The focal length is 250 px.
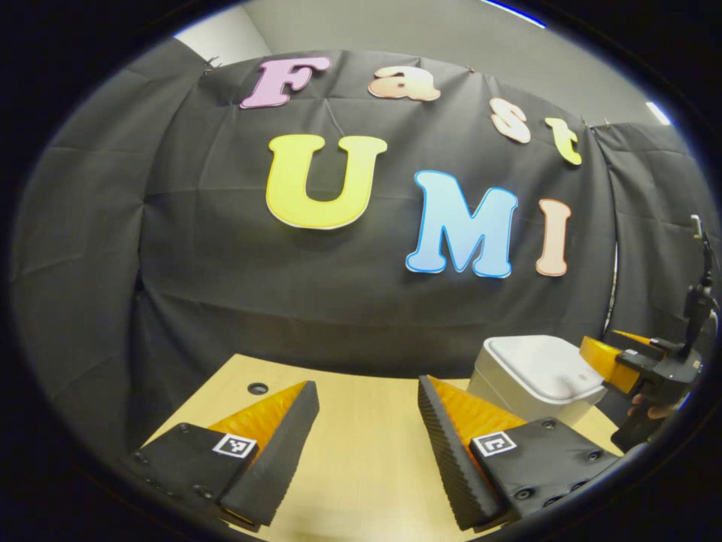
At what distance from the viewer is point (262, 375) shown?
0.584m

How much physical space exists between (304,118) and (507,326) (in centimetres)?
106.1

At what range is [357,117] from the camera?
616 millimetres

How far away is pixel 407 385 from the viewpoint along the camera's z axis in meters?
0.619

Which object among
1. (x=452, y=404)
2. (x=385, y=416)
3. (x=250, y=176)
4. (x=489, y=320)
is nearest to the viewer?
(x=452, y=404)

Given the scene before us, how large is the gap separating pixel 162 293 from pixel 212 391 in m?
0.480

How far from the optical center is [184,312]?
672mm

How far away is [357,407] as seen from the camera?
0.509 metres

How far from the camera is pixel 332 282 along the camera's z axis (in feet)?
2.238

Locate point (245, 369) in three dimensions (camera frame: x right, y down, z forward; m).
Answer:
(-0.342, 0.325, 0.594)

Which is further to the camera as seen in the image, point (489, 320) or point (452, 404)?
point (489, 320)

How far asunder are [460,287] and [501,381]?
1.503 feet

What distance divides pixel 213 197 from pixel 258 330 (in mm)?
506

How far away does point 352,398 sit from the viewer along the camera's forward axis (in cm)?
54.5

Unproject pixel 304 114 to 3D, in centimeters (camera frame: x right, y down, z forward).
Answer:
(-18.2, -57.2, 60.4)

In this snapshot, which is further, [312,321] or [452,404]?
[312,321]

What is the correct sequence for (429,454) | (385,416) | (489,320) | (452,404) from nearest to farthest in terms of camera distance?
(452,404)
(429,454)
(385,416)
(489,320)

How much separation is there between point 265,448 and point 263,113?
2.984 ft

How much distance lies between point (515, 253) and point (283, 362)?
35.05 inches

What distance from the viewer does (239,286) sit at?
0.670 metres

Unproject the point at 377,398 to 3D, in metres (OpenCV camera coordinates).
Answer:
(0.042, 0.382, 0.551)

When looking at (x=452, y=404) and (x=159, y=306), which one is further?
(x=159, y=306)

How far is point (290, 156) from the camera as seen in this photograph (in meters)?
0.621
